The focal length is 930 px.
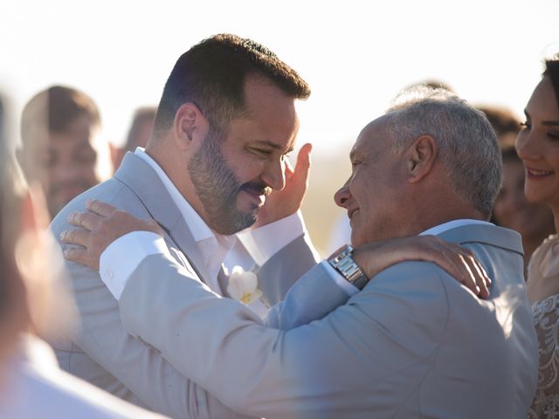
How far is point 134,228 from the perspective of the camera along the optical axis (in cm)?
329

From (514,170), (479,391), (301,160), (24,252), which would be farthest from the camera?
(514,170)

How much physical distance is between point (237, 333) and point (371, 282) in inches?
19.0

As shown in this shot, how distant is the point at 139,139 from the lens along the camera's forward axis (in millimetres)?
7785

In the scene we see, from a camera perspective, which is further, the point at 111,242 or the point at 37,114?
the point at 37,114

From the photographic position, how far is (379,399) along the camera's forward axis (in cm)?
295

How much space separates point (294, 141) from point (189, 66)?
23.7 inches

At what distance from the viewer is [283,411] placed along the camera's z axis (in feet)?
9.87

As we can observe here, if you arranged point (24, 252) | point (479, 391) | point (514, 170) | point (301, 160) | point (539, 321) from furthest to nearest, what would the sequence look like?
point (514, 170), point (301, 160), point (539, 321), point (479, 391), point (24, 252)

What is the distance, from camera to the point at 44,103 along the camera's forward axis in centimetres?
702

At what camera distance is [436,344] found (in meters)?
2.96

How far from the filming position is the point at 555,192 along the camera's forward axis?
4598mm

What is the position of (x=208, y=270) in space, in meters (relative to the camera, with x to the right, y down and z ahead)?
(-0.30, 0.26, 3.94)

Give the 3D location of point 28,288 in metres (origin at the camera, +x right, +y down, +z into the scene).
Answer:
(-0.40, 0.13, 1.49)

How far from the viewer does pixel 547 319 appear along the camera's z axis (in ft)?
13.5

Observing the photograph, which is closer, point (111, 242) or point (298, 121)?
point (111, 242)

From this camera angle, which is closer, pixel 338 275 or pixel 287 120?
pixel 338 275

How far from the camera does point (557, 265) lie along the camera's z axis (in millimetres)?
4438

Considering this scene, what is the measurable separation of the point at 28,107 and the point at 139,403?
13.4ft

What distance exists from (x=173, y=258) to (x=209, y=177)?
91 centimetres

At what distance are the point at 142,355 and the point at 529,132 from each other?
2.50 metres

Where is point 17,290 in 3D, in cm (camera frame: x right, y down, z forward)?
(-42, 13, 148)

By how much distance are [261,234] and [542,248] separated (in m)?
1.50
